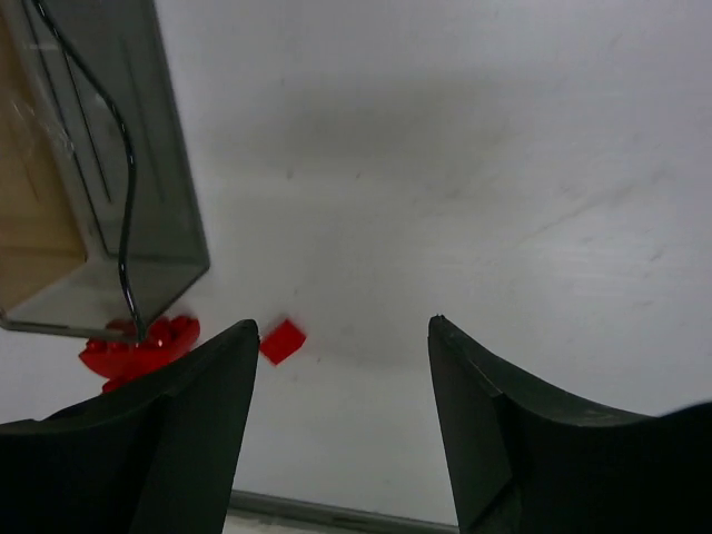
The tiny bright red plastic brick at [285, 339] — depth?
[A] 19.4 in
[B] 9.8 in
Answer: B
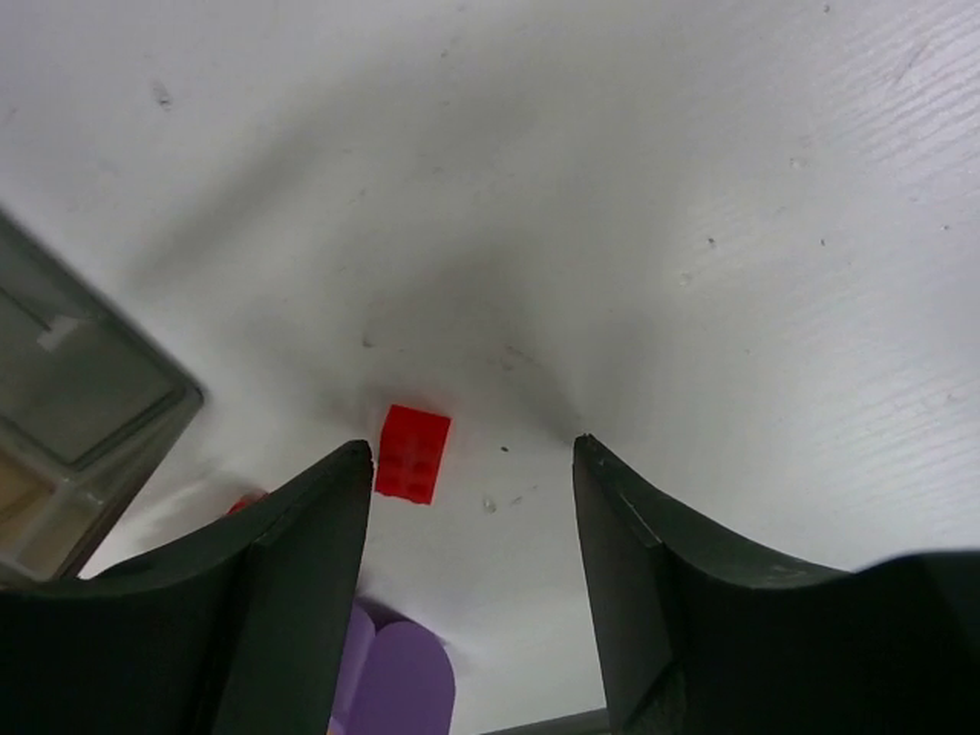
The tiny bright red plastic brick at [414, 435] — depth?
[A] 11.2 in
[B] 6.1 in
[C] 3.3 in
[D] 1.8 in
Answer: B
